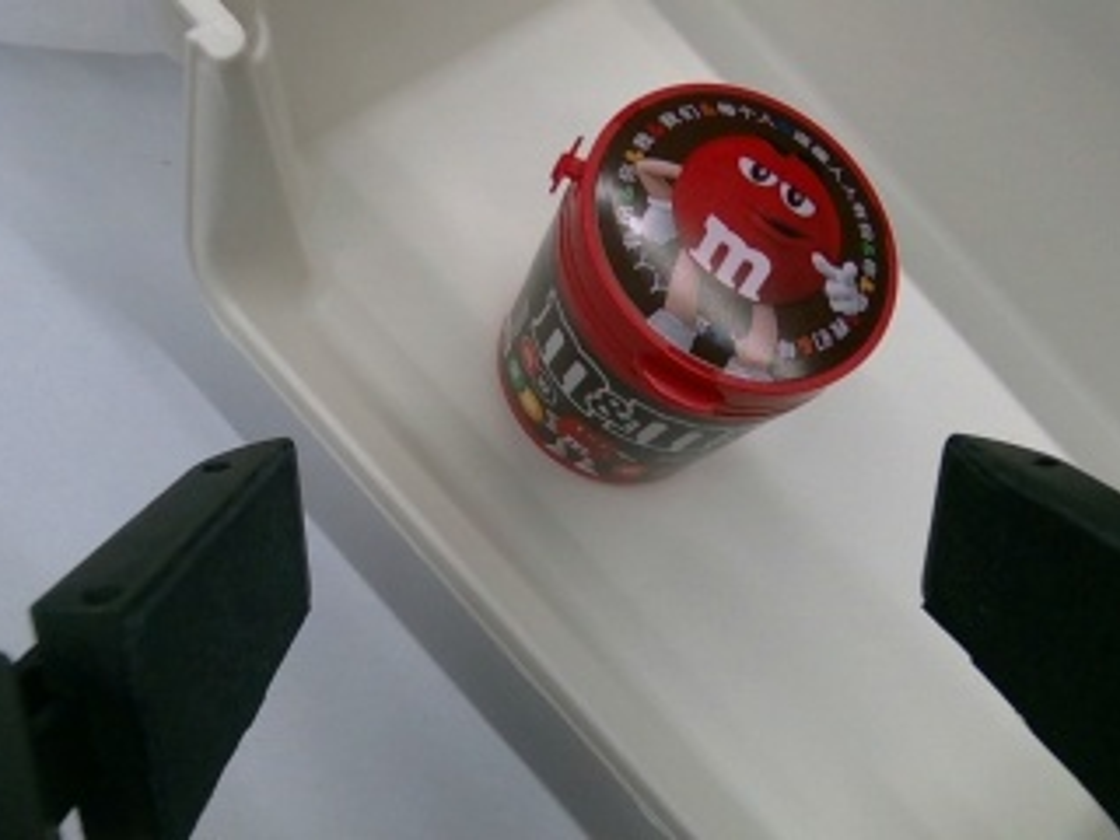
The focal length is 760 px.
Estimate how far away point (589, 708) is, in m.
0.170
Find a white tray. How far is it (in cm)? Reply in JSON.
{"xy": [694, 603], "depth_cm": 19.8}
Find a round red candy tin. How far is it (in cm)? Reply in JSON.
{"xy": [705, 302], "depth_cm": 13.2}
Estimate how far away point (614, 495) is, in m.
0.200
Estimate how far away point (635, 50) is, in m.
0.245
